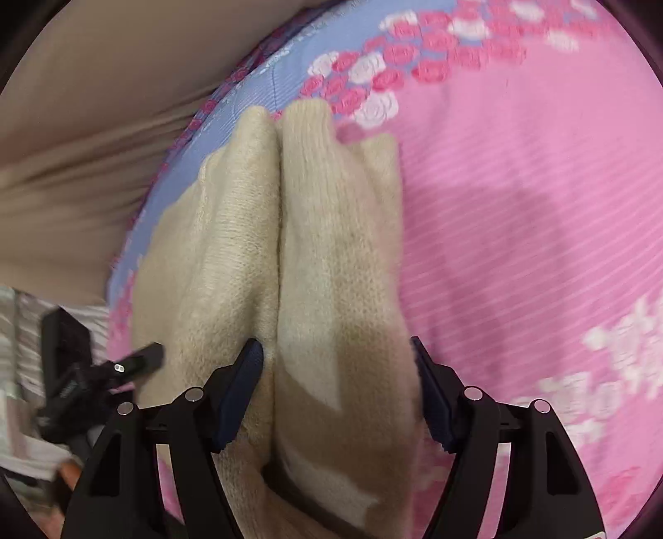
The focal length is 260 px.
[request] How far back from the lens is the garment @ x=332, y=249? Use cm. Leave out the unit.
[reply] 9.7
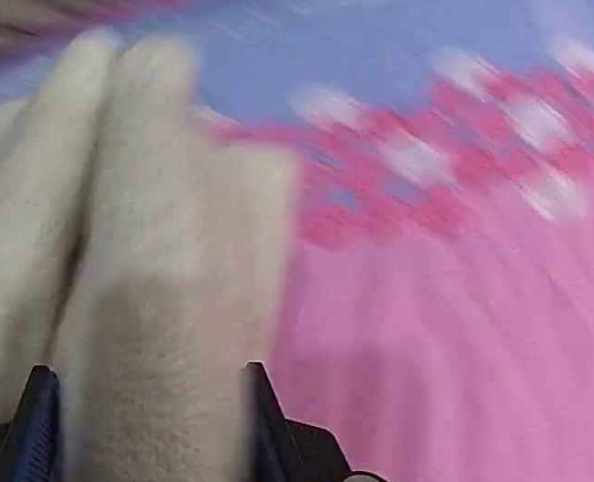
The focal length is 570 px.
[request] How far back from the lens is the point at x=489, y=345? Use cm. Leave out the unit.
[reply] 27.6
